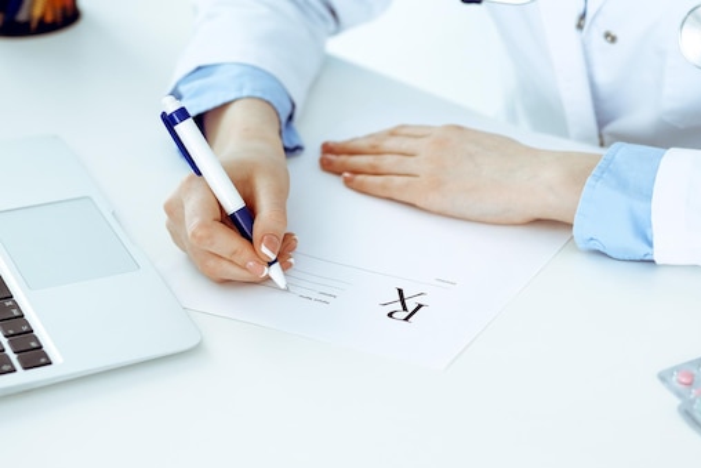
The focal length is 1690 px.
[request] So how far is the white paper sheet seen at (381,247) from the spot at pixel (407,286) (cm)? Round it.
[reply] 5 cm
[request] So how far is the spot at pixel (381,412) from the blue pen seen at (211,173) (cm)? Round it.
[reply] 21 cm
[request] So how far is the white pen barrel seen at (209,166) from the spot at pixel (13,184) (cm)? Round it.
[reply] 17 cm
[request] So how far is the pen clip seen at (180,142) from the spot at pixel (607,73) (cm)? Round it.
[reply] 36 cm
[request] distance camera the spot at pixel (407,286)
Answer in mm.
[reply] 1031 mm
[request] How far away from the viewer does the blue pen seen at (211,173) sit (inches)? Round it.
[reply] 41 in
